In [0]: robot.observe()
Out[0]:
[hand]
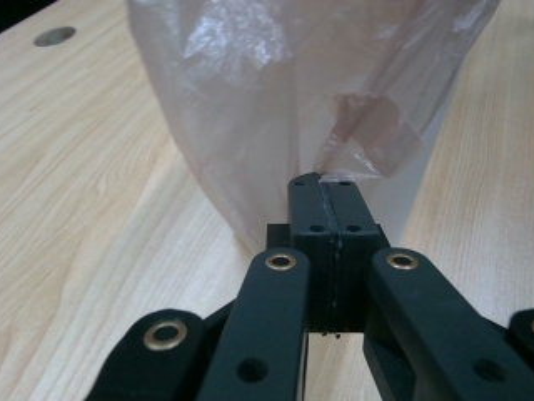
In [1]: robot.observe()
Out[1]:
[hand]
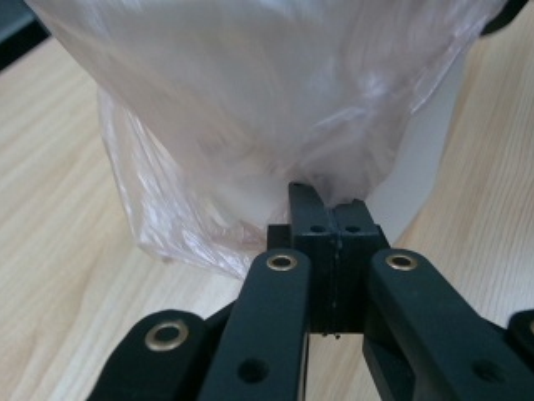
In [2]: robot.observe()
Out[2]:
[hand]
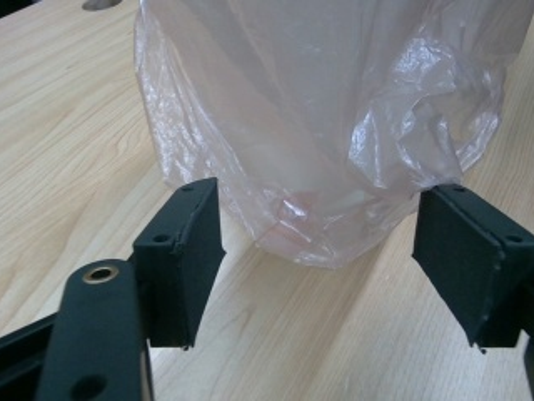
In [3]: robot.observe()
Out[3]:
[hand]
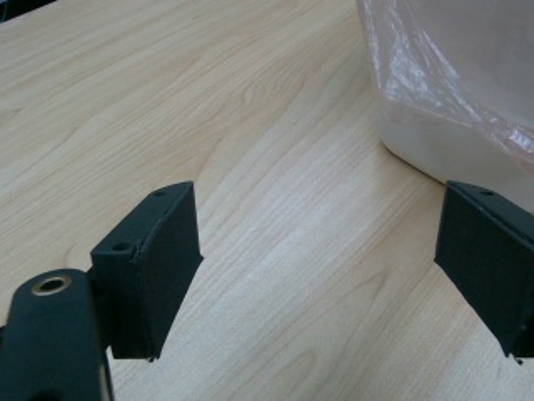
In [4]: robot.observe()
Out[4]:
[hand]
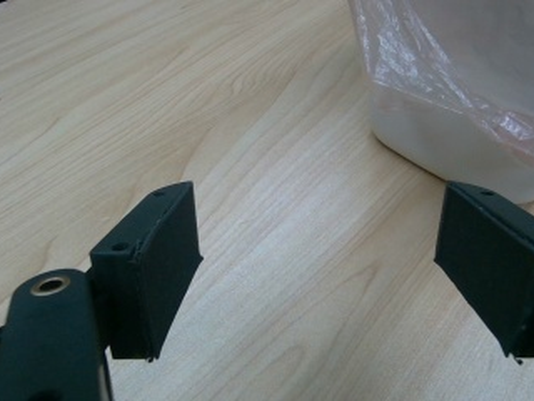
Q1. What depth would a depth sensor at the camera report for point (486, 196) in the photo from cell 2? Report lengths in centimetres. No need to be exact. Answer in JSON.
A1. {"estimate_cm": 21}

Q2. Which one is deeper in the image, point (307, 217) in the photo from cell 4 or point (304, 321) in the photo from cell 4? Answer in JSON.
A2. {"estimate": "point (307, 217) in the photo from cell 4"}

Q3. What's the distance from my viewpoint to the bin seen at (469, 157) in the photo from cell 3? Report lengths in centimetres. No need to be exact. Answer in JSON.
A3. {"estimate_cm": 16}

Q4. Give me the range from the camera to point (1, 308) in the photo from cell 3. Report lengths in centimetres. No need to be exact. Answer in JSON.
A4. {"estimate_cm": 18}

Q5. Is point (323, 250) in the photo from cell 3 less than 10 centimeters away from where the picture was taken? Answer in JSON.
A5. {"estimate": false}

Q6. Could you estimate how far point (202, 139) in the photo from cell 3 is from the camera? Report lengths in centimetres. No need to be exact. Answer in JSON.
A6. {"estimate_cm": 24}

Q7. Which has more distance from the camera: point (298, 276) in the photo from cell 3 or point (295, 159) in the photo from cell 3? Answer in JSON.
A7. {"estimate": "point (295, 159) in the photo from cell 3"}

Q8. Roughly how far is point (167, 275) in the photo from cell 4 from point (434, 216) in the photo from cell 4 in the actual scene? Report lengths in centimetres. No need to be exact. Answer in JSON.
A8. {"estimate_cm": 14}

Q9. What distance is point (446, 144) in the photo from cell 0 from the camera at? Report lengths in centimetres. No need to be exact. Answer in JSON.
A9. {"estimate_cm": 25}

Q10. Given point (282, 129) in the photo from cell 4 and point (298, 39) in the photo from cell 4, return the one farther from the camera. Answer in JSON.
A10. {"estimate": "point (298, 39) in the photo from cell 4"}

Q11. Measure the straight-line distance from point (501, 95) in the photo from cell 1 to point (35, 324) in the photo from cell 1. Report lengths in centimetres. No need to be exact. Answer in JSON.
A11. {"estimate_cm": 33}

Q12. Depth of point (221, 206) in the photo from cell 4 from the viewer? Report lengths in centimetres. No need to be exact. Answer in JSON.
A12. {"estimate_cm": 19}

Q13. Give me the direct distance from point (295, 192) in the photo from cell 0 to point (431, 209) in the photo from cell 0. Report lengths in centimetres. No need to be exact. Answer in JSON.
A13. {"estimate_cm": 14}

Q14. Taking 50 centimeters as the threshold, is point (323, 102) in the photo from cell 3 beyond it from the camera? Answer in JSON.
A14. {"estimate": false}

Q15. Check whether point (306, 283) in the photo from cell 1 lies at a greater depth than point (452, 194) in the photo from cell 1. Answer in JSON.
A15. {"estimate": false}

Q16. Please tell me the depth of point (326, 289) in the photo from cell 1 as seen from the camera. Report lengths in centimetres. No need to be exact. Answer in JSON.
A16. {"estimate_cm": 9}

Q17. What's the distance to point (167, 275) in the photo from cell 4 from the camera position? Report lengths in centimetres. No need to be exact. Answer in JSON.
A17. {"estimate_cm": 9}

